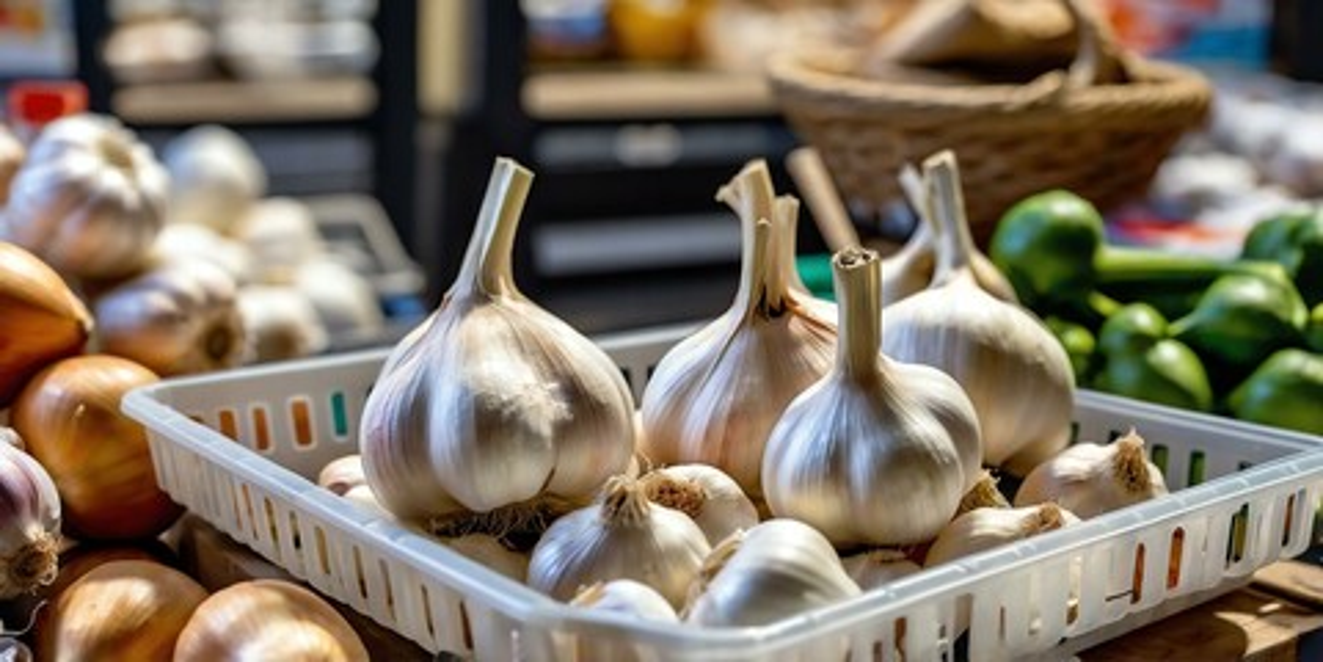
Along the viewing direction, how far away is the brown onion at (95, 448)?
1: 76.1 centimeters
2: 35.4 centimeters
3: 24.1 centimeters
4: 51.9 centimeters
1
